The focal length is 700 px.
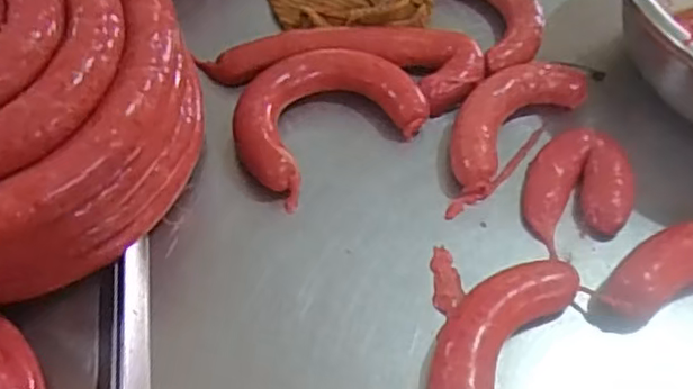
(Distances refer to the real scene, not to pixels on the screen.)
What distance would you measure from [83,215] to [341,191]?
0.711 feet

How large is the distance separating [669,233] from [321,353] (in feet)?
0.935

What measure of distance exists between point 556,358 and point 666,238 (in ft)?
0.423

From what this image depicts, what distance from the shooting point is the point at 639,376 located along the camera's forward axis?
518mm

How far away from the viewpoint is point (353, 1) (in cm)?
70.9

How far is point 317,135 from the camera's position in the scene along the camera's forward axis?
2.068 feet

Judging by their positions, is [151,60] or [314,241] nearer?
[151,60]

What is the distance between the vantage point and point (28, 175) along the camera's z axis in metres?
0.439

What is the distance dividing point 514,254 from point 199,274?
251 mm

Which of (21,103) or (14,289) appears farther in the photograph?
(14,289)

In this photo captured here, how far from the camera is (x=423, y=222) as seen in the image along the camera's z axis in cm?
58.2

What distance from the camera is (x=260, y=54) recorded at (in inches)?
25.72

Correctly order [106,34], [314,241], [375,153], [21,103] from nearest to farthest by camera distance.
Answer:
[21,103]
[106,34]
[314,241]
[375,153]

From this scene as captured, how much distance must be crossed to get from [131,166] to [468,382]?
27.5 cm

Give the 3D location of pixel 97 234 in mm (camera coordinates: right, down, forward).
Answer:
(-177, 28, 499)

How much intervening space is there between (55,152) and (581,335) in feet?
1.298

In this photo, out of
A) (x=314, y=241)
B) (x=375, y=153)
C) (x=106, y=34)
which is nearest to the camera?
(x=106, y=34)

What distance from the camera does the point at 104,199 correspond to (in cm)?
47.9

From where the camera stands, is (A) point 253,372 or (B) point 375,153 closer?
(A) point 253,372

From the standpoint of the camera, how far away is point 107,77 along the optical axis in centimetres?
46.9

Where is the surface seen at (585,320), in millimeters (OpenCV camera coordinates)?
(183, 97, 537)

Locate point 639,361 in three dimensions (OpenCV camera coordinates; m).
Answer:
(0.219, 0.125, 0.525)

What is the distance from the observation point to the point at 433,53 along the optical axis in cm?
66.6
